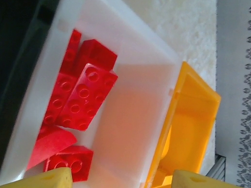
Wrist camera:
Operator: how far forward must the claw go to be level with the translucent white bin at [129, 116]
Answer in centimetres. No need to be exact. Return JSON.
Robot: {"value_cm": 10}
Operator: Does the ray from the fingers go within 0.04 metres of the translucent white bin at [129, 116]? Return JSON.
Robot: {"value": true}
